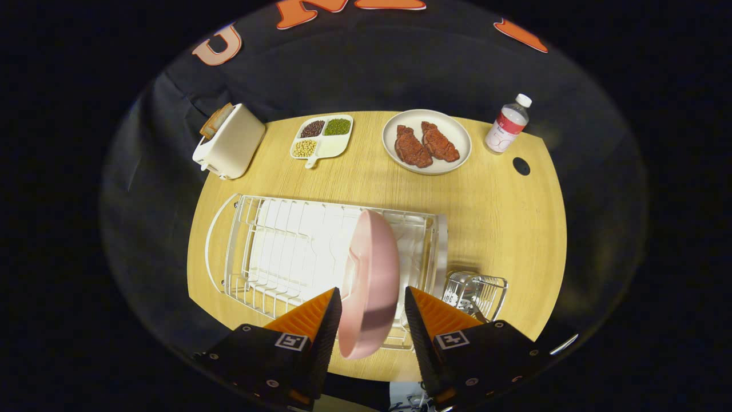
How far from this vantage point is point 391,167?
0.369 m

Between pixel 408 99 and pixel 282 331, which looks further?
pixel 408 99

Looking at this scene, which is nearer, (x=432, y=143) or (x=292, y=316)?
(x=292, y=316)

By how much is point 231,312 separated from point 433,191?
1.948 ft

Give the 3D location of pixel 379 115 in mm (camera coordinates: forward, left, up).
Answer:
(421, -20, 289)

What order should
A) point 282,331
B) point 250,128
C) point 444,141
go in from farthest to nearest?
1. point 250,128
2. point 444,141
3. point 282,331

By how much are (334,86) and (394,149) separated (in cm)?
31.3

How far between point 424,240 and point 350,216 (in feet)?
0.461

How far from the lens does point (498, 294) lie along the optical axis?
25.7 cm

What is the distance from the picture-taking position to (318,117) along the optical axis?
0.429 metres

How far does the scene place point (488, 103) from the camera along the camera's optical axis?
0.343 meters

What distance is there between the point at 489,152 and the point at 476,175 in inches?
3.61

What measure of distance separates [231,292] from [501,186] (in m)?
0.617

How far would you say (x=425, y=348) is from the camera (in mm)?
64

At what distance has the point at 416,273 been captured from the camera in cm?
30.0

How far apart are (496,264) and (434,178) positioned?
227 millimetres

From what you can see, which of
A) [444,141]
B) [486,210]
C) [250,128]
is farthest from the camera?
[250,128]

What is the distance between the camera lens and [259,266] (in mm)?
340

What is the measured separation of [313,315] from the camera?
3.80 inches

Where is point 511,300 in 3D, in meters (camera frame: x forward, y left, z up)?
(0.248, -0.272, -0.192)

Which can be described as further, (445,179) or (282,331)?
(445,179)

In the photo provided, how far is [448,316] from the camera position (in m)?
0.089

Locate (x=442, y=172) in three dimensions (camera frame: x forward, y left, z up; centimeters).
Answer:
(33.0, -13.4, 9.0)
